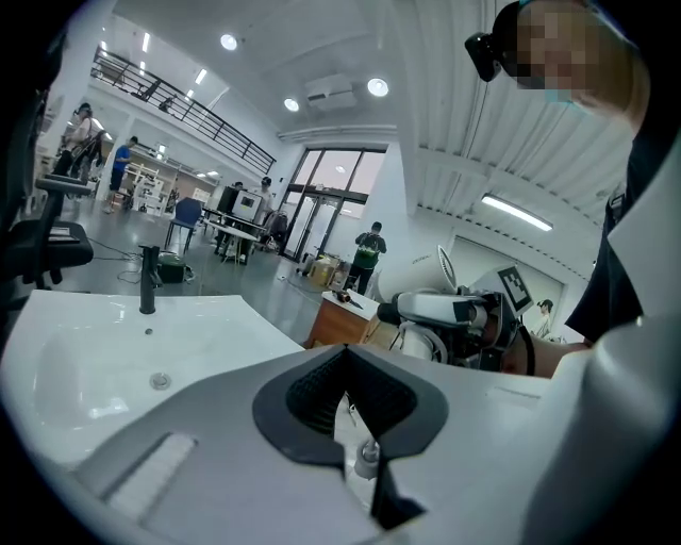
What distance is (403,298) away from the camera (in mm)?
149

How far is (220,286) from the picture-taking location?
1.576 metres

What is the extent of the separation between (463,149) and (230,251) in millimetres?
3809

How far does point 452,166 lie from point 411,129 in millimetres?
728

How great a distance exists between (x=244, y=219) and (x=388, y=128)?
424.4 centimetres

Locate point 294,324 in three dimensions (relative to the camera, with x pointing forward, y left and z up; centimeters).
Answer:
(164.3, 53.1, -63.4)

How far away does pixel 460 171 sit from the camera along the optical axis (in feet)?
5.288

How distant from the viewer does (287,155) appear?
5187 millimetres

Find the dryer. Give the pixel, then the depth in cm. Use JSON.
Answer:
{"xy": [420, 282], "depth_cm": 18.4}

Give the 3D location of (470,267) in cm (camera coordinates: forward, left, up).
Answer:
(298.0, -279.4, -4.3)

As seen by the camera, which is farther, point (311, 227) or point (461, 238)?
point (311, 227)

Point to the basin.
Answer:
[96,358]

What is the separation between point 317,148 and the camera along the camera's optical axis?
16.700 feet

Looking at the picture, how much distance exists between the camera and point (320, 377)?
0.254 ft

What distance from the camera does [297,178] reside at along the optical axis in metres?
5.323

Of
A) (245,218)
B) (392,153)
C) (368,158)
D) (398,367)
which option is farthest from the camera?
(368,158)

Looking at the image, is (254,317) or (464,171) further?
(464,171)

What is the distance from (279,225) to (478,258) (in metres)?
5.434

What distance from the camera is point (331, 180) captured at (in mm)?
4807
